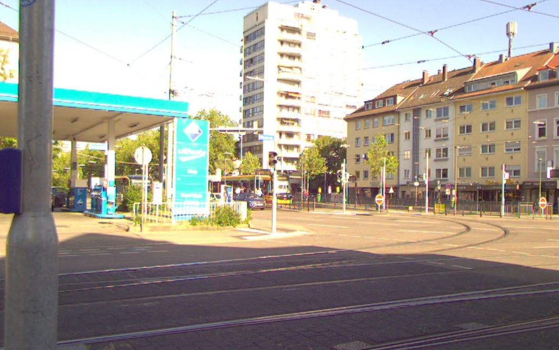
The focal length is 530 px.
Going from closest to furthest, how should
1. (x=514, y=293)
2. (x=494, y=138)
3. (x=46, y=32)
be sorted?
(x=46, y=32), (x=514, y=293), (x=494, y=138)

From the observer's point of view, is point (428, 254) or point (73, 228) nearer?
point (428, 254)

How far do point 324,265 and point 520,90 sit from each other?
63.4 metres

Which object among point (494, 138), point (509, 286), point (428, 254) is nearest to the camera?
point (509, 286)

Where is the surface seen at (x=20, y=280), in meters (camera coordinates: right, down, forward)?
(-3.78, 1.48, 7.58)

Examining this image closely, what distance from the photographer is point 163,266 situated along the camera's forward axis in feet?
29.9

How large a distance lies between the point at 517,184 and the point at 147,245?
60871 mm

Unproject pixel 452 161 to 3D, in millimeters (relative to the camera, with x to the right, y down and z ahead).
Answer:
(23627, -1673, 73255)

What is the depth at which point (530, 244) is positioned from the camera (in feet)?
46.3

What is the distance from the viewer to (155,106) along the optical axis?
23.4 meters

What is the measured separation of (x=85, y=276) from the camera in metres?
7.92

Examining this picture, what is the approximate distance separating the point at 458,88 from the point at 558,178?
61.7ft

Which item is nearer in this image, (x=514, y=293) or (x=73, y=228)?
(x=514, y=293)

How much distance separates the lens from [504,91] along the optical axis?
67.0 metres

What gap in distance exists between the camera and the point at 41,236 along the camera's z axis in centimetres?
1474

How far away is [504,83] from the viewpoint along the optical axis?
66638 millimetres

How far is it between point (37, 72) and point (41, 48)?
0.16 metres

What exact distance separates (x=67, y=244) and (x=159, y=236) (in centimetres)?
279

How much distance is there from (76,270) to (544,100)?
64667 mm

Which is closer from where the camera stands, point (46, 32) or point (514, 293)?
point (46, 32)

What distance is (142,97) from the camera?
75.8 feet

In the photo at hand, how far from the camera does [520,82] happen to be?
64594mm

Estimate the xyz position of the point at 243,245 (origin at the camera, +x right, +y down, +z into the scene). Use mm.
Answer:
(-918, 1710, 13359)
